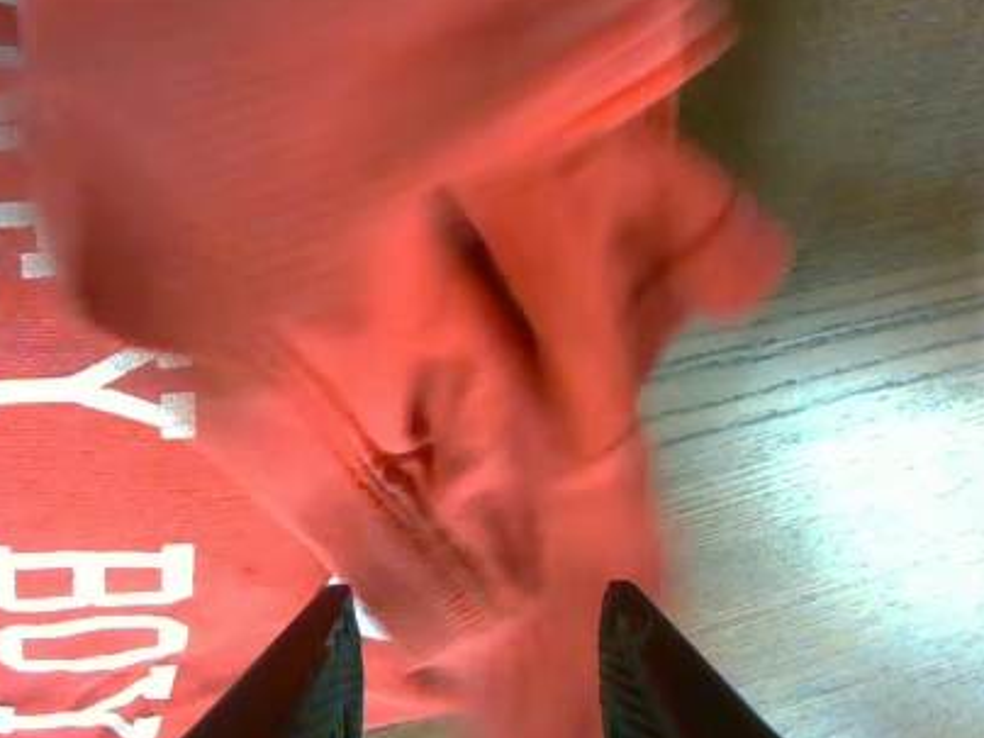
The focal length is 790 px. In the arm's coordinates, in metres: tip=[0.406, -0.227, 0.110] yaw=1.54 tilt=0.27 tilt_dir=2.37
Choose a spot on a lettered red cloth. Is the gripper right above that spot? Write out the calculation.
Lettered red cloth: pixel (383, 205)
Spot straight below the gripper: (420, 426)
Offset right in the picture ≈ -0.006 m
Offset up in the picture ≈ 0.044 m
Picture right, in the arm's axes = (cos(yaw), sin(yaw)) = (cos(1.54), sin(1.54)) = (0.031, 1.000)
Picture up, in the arm's axes = (-sin(yaw), cos(yaw)) = (-1.000, 0.031)
Move = offset right × picture right + offset up × picture up = -0.006 × (0.031, 1.000) + 0.044 × (-1.000, 0.031) = (-0.044, -0.005) m
New position = tip + move = (0.406, -0.227) + (-0.044, -0.005) = (0.362, -0.232) m
Length of the move = √((-0.044)² + (-0.005)²) = 0.044 m
Lined up (within 0.02 m)? 0.044 ≥ 0.02, so no
